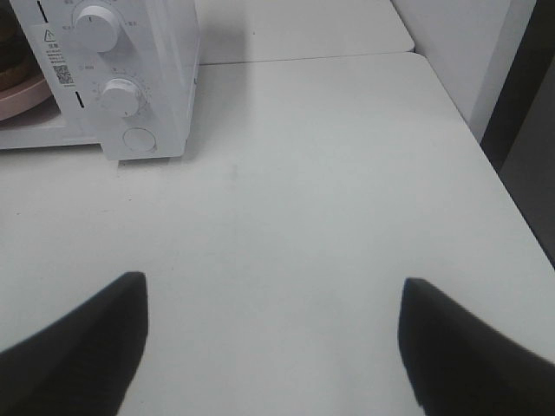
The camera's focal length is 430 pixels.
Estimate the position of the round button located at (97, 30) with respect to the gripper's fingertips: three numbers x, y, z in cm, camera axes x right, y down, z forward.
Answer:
[-15.9, -17.4, 26.6]
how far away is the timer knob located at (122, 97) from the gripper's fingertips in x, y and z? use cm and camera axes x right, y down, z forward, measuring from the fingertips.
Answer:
[-15.5, -12.6, 31.5]
